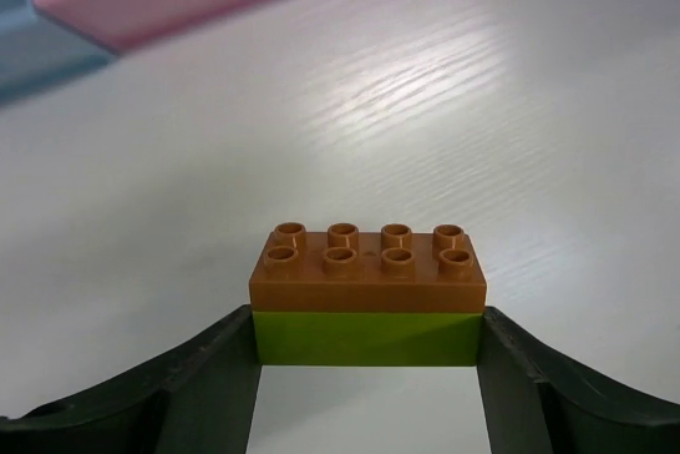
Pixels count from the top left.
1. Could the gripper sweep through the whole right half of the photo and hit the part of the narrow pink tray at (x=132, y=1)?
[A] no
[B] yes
[A]
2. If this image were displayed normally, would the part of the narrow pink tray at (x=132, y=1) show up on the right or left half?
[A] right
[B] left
[B]
